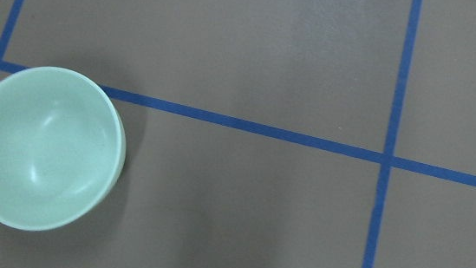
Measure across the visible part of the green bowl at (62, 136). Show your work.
Actual size ~ 13.2 cm
Edge pixels: (62, 68), (62, 225)
Apparent size = 225 - 68 = 157 px
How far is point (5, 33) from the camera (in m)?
0.41
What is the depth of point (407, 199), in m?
0.38
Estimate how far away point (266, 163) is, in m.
0.38
